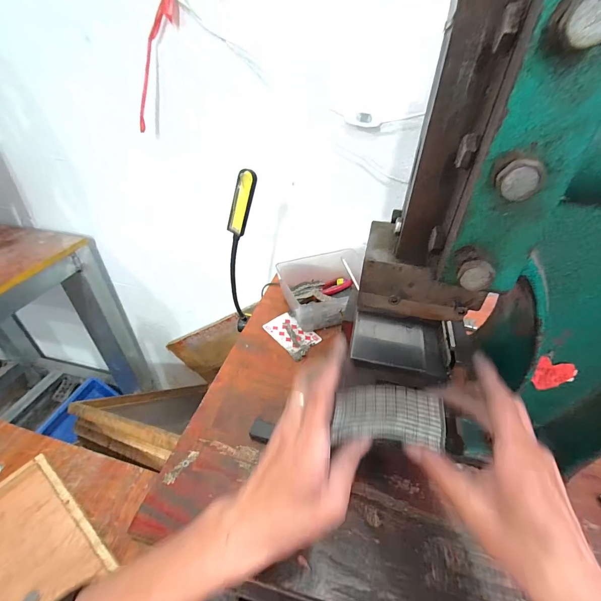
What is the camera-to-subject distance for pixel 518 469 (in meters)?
0.184

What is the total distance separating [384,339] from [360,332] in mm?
27

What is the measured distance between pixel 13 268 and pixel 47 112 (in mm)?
325

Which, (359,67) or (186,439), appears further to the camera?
(359,67)

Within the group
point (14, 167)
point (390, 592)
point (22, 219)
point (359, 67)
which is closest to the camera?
point (390, 592)

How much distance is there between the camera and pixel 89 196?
0.741m

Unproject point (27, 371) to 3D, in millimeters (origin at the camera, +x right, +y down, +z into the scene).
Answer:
(-1064, 276, 1224)

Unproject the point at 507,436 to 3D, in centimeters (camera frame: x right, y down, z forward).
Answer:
(12.8, 8.4, 19.3)

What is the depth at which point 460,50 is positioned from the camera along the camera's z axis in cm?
17.8

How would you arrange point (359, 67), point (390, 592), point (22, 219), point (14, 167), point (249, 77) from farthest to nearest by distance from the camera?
point (22, 219), point (14, 167), point (249, 77), point (359, 67), point (390, 592)

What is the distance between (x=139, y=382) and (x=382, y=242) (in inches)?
41.98

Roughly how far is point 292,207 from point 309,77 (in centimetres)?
22.0

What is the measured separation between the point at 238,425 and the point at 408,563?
217 millimetres

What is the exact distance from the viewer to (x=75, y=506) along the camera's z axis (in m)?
0.494

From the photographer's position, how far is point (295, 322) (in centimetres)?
52.6

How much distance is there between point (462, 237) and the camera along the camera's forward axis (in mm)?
180

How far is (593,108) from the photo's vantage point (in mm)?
133

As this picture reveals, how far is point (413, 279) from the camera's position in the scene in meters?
0.264

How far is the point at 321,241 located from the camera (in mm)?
650

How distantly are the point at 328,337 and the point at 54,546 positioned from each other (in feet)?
1.684

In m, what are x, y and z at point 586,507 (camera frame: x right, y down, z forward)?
(0.291, 0.210, 0.319)

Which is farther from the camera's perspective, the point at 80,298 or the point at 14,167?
the point at 80,298

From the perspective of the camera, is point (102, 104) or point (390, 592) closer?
point (390, 592)
